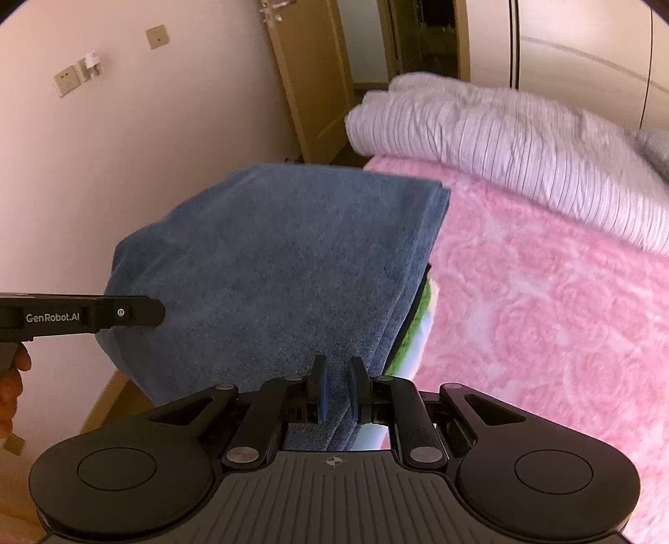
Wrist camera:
Operator: Check whether the surface at column 222, row 165 lies at a greater depth than the towel seen at column 272, row 260.
Robot: Yes
Operator: How much distance separates the camera from the surface at column 346, row 180? I need it in m.
Robot: 0.270 meters
Operator: how far away is the surface at column 583, row 383 from the camera in this shot
I need it in m.
Robot: 0.339 meters
Operator: Which of the surface at column 263, row 138 and the surface at column 434, row 51 is at the front, depth-wise?
Robot: The surface at column 263, row 138
Operator: Estimate how far the surface at column 564, row 309 lies from the towel seen at column 272, row 260 in the physical scene. I need it in m.
Robot: 0.476 meters
